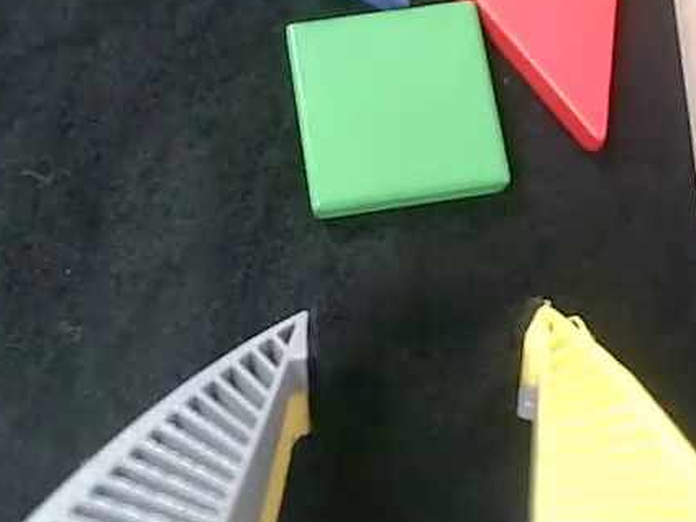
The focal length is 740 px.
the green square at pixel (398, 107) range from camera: 131 mm
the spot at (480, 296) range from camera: 139 mm
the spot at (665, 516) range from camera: 84 mm
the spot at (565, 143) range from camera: 140 mm
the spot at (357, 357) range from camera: 139 mm
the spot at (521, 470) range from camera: 137 mm
